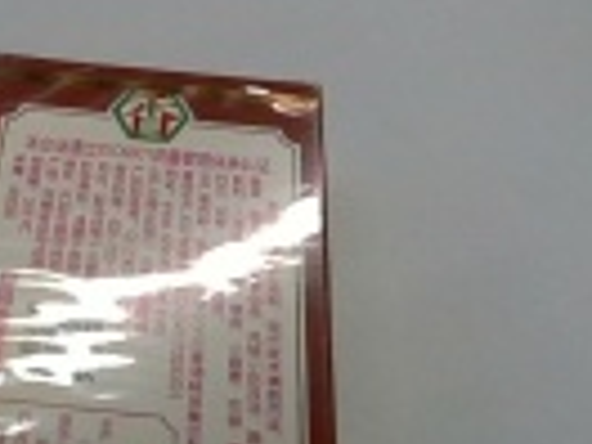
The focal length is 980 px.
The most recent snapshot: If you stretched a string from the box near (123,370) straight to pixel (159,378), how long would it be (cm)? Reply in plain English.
About 0.5 centimetres.

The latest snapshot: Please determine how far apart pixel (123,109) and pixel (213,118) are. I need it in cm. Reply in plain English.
Straight line: 1.6 centimetres.

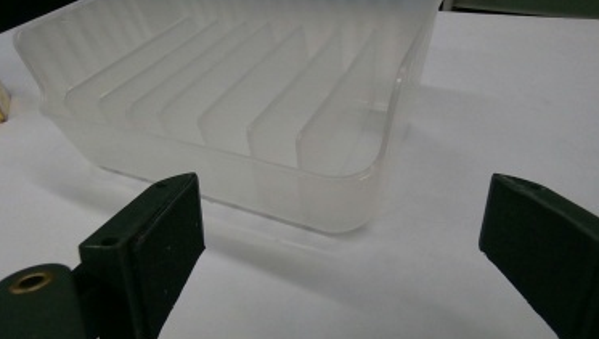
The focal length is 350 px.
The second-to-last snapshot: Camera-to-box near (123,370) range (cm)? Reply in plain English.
14.0 centimetres, roughly.

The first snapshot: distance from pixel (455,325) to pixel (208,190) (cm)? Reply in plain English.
Somewhere around 5.3 centimetres.

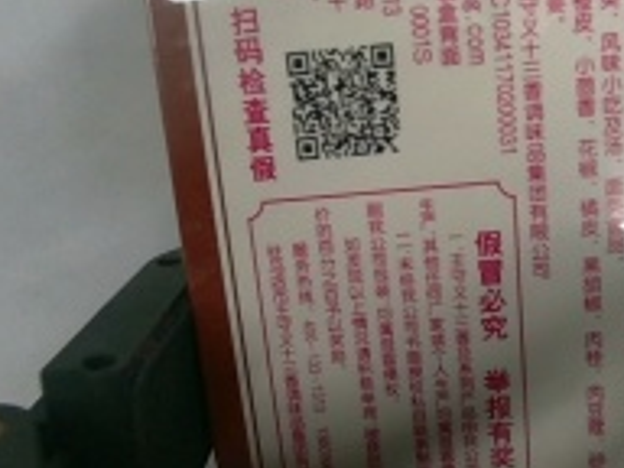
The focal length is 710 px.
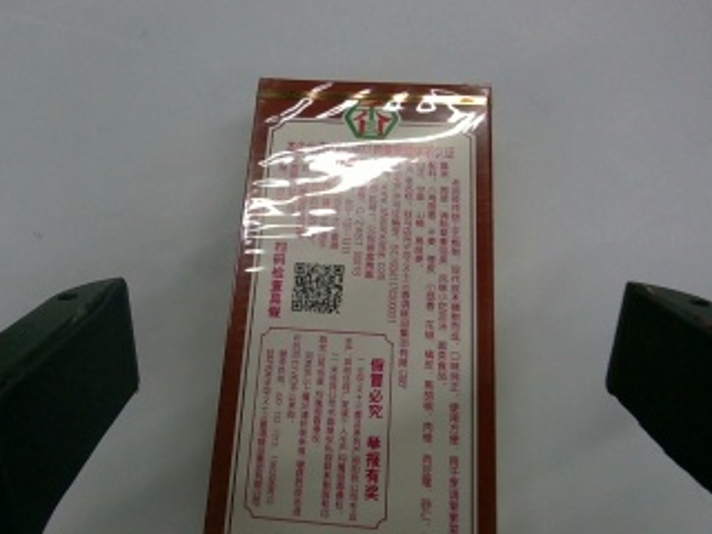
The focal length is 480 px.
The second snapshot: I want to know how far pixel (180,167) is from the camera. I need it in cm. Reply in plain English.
It's roughly 19.8 centimetres from the lens.

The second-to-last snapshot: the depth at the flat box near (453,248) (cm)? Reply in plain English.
Looks like 7.6 centimetres.

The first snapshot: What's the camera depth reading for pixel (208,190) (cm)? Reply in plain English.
Approximately 16.0 centimetres.

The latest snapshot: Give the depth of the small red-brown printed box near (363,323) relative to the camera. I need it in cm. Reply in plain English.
10.7 centimetres or so.

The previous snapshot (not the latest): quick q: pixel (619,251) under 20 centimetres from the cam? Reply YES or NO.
YES

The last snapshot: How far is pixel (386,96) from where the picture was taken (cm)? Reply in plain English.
The depth is 12.4 centimetres.

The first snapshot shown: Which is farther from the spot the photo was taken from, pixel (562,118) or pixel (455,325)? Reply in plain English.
Pixel (562,118), I'd say.

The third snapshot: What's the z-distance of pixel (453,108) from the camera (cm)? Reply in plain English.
I'd estimate 7.3 centimetres.

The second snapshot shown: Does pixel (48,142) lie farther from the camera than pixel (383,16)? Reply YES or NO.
YES

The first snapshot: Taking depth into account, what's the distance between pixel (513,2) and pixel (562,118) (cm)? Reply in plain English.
Roughly 3.4 centimetres.

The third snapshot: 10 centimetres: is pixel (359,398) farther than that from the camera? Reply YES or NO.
NO

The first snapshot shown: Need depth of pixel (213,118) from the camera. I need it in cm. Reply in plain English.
About 16.8 centimetres.

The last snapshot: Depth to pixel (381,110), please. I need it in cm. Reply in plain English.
About 12.3 centimetres from the camera.

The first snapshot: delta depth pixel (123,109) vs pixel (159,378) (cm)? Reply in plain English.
By about 2.6 centimetres.

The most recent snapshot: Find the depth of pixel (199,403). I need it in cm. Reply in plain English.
Somewhere near 12.7 centimetres.

